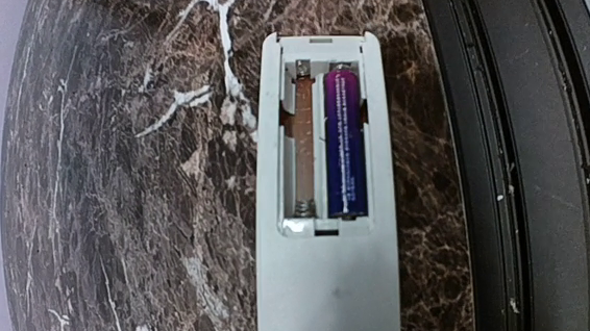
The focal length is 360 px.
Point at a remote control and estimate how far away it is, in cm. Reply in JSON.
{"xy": [328, 307], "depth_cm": 8.3}
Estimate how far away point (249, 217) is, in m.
0.154
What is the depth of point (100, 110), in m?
0.233
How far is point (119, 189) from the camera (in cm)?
21.1
